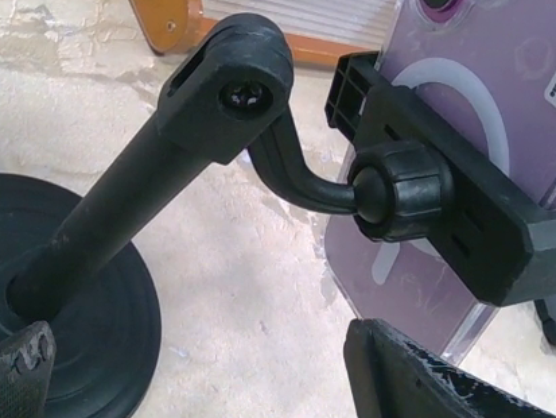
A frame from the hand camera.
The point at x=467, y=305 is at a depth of 6.5 inches.
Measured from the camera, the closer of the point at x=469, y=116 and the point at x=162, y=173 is the point at x=162, y=173.
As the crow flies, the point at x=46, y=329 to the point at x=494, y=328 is 14.6 inches.
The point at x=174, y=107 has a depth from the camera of 4.7 inches.
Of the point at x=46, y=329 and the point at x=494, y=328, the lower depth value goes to the point at x=46, y=329.
